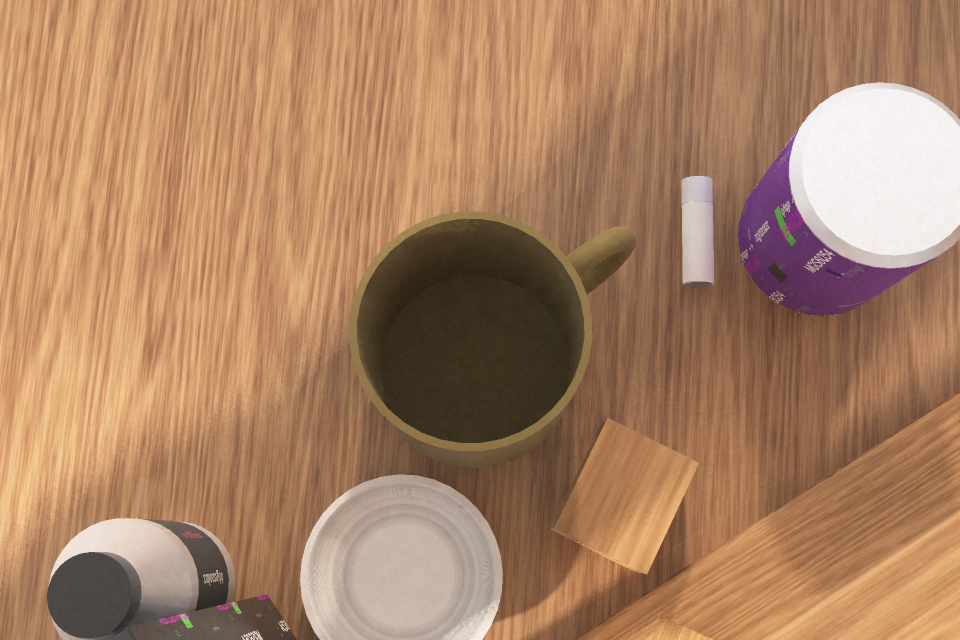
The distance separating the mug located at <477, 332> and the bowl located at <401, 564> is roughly eleven centimetres.
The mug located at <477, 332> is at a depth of fifty-seven centimetres.
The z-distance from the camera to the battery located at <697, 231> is fifty-seven centimetres.
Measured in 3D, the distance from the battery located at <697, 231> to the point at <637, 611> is seventeen centimetres.
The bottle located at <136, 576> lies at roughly forty-five centimetres from the camera.
